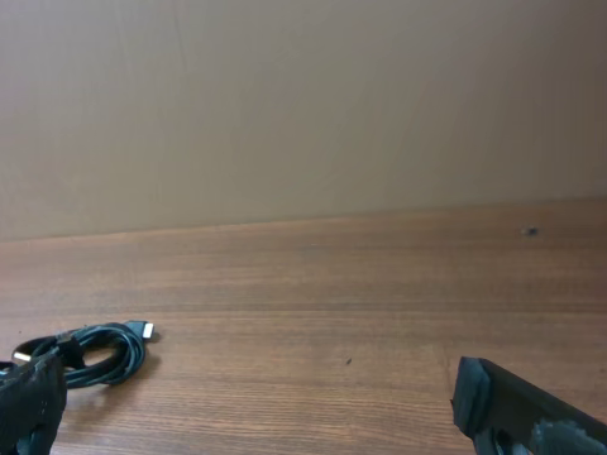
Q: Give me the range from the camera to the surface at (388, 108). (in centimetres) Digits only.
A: 56.8
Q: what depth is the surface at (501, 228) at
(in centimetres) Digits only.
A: 53.9
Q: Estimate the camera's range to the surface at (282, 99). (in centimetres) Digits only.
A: 57.3
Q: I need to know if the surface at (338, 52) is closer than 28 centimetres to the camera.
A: nope
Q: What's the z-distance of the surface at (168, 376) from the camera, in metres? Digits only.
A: 0.363
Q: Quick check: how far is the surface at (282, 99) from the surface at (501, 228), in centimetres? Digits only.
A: 33.3
